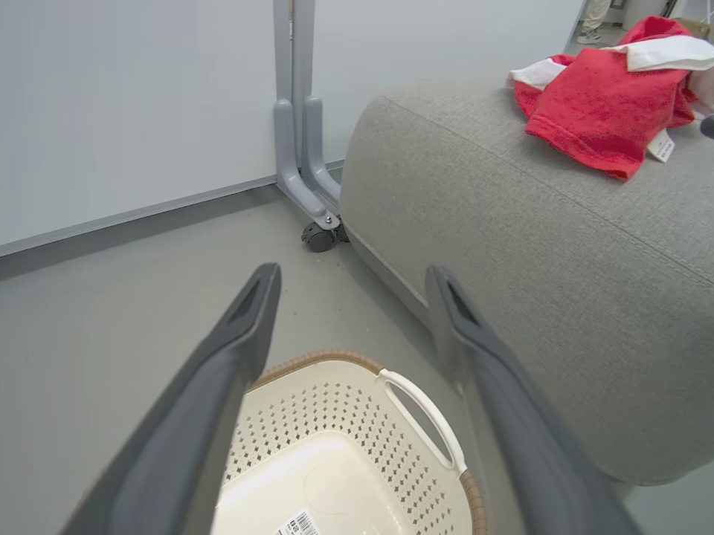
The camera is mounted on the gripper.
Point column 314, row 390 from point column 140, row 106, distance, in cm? ~50.8 cm.
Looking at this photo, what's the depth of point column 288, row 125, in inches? ~28.0 in.
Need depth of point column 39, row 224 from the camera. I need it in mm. ~555 mm.
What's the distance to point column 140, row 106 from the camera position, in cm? ~54.6 cm.
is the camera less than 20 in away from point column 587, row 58 Yep.
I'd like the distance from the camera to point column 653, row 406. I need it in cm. ~31.0 cm.
